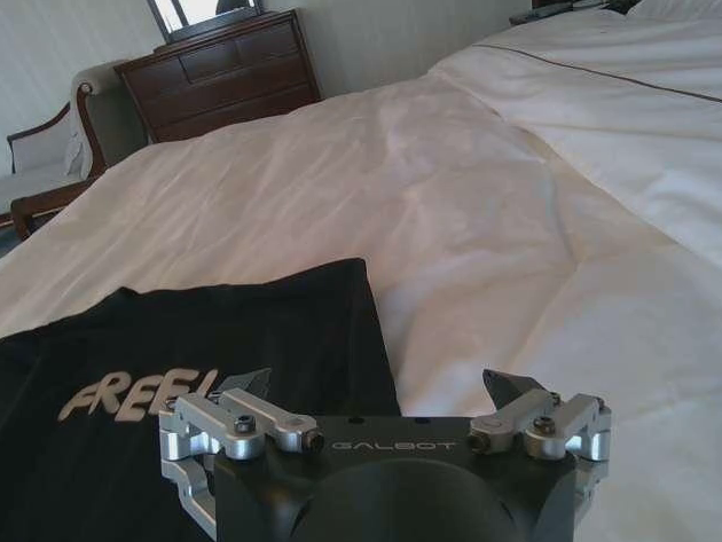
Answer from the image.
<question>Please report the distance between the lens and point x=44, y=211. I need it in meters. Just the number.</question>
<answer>1.64</answer>
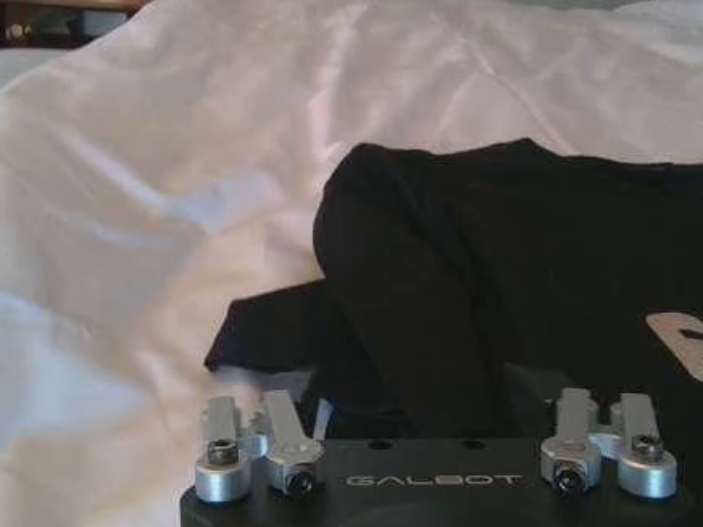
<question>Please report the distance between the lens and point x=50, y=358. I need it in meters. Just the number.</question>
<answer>0.26</answer>
